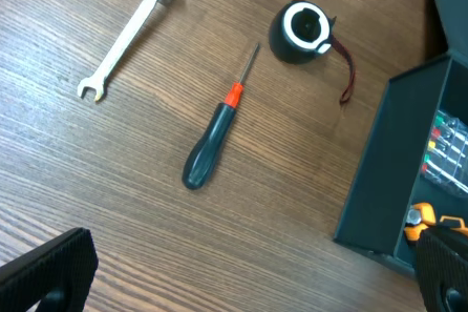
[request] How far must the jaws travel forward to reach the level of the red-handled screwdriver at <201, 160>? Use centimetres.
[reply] Along the tool axis, the red-handled screwdriver sits beyond the tool tip by 17 centimeters.
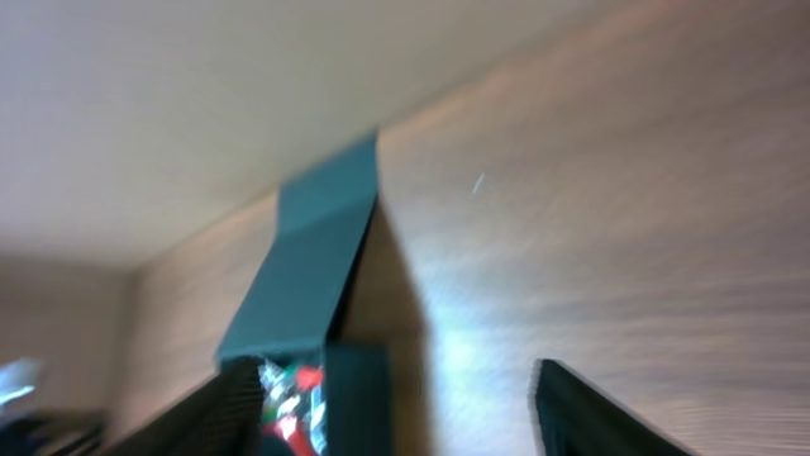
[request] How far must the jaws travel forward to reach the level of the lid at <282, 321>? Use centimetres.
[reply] Along the tool axis, the lid at <282, 321> sits beyond the tool tip by 27 centimeters.
